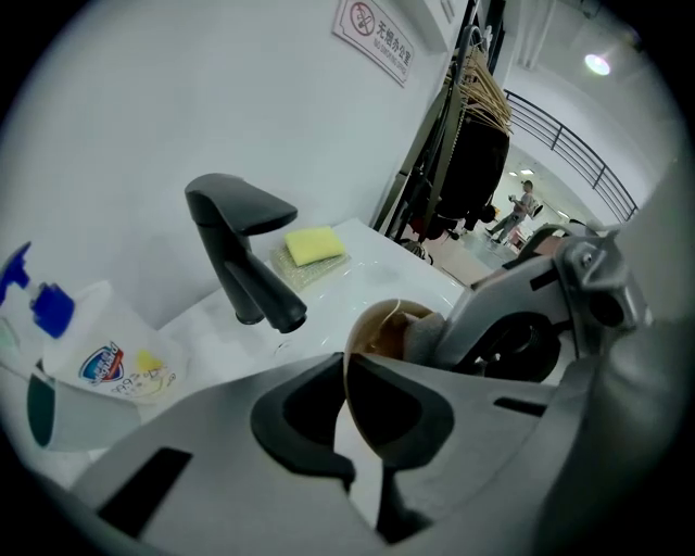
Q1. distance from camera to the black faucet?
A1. 122 millimeters

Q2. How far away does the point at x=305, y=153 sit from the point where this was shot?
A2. 223 millimeters

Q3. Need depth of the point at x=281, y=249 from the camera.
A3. 269 millimeters

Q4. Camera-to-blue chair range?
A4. Not in the image

